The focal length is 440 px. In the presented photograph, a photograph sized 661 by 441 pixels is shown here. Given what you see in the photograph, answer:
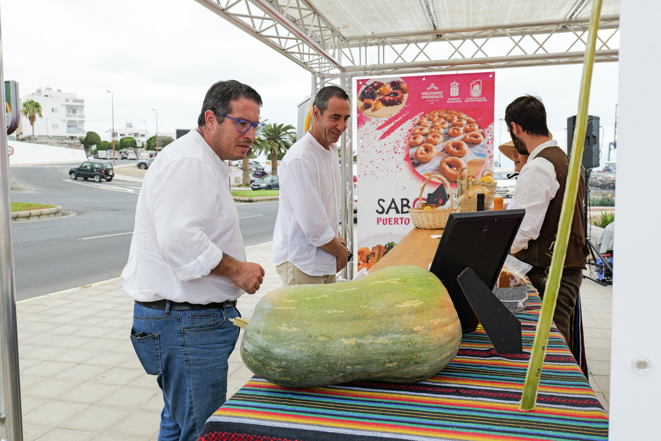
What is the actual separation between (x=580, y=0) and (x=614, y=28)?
975mm

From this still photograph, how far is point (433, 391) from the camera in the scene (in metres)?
1.06

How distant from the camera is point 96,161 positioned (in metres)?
39.9

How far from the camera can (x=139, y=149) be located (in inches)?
3083

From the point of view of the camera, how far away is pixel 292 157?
2768 mm

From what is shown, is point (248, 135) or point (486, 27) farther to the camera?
point (486, 27)

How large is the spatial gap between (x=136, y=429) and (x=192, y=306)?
1605 millimetres

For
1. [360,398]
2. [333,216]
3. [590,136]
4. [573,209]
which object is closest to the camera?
[573,209]

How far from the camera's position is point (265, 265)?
842 cm

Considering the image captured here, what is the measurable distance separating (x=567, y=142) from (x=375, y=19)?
3.85m

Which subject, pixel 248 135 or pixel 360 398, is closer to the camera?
pixel 360 398

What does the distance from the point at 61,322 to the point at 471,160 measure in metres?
5.32

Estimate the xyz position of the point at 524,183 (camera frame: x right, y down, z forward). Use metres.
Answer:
(1.07, -0.20, 2.42)

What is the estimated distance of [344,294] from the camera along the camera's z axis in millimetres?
1150

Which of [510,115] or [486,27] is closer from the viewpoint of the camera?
[510,115]

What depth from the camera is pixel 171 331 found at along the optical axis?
186 centimetres

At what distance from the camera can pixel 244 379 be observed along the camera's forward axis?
361 cm

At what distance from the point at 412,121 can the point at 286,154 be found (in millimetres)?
3417

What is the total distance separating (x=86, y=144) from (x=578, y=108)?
87.8m

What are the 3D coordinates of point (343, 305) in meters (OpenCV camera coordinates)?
(0.03, 0.21, 1.11)

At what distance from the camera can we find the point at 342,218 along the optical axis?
6.28m

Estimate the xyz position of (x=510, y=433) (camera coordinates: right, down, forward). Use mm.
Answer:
(354, 420, 871)

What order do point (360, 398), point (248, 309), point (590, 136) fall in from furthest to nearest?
1. point (590, 136)
2. point (248, 309)
3. point (360, 398)
